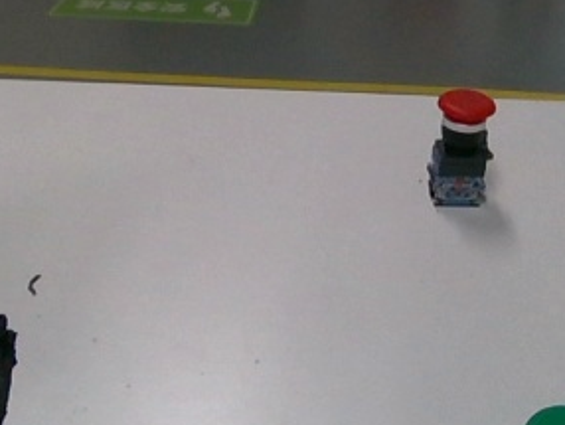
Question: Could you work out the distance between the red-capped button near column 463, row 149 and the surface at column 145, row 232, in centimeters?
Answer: 21.5

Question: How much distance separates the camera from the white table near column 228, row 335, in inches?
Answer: 17.1

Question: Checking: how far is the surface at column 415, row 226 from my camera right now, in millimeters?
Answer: 521

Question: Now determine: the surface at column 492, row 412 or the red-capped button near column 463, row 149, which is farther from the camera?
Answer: red-capped button near column 463, row 149

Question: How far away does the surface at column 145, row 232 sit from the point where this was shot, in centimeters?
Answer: 51.2

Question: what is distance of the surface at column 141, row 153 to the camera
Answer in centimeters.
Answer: 59.4

